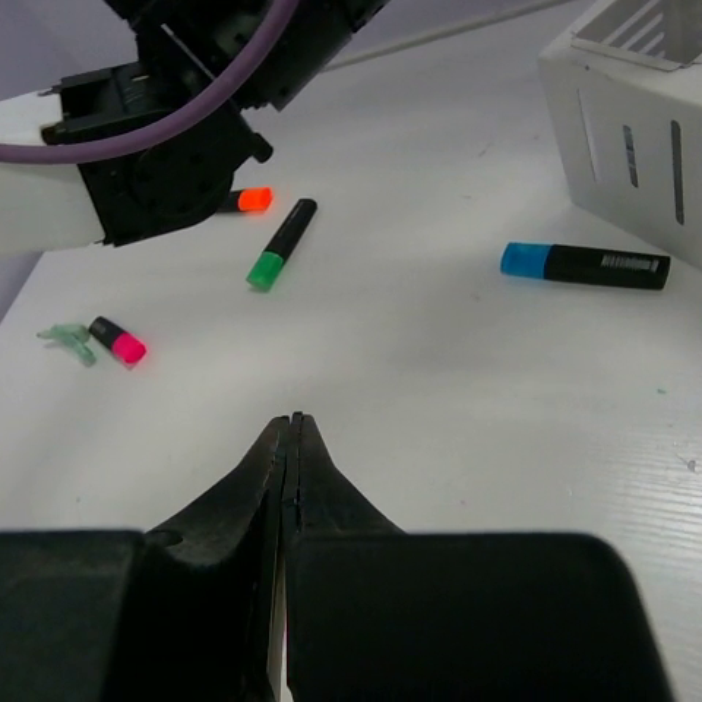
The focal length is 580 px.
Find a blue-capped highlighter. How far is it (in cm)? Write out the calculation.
Position in the image: (546, 262)
Opposite edges: (502, 257), (667, 274)
Apparent size = sqrt((667 - 502)^2 + (274 - 257)^2) = 166 px
Actual size: about 10.4 cm
Distance = focal length * actual size / apparent size = 580 * 10.4 / 166 = 36.3 cm
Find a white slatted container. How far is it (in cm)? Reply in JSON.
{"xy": [663, 87], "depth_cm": 27.9}
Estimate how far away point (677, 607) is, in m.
0.277
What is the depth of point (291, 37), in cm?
23.6
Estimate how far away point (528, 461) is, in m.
0.348
